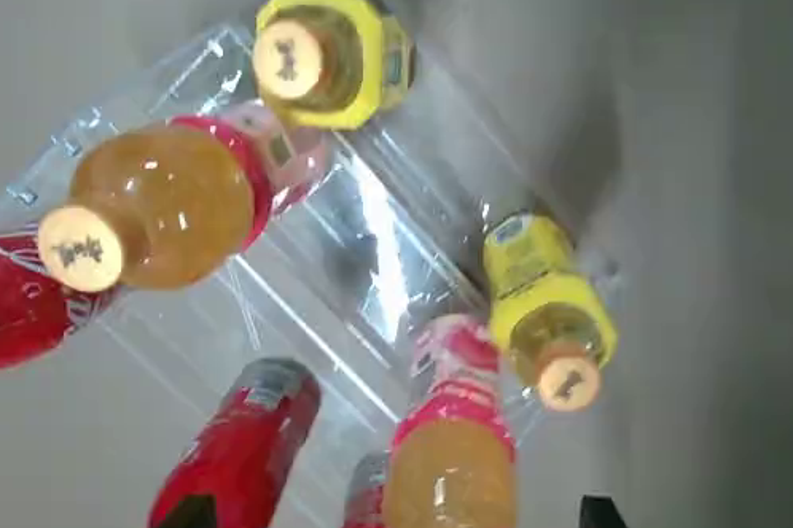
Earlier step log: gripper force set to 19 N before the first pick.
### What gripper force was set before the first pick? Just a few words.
19 N

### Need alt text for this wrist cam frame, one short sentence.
Drink bottles and red cans lie in and around a clear plastic container.

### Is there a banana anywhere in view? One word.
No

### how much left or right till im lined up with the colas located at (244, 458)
8.4 cm left

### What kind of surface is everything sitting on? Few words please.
A plain grey surface

